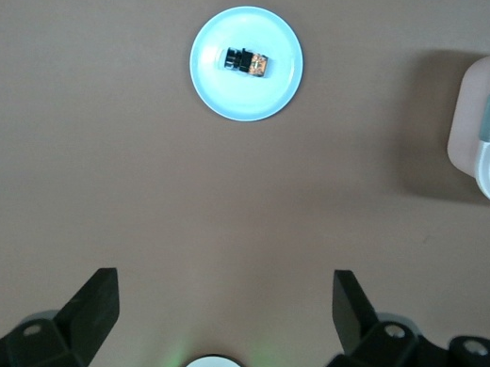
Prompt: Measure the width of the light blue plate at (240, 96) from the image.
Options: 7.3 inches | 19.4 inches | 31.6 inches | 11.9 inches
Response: 7.3 inches

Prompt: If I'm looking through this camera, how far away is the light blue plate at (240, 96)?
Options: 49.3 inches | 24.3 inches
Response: 24.3 inches

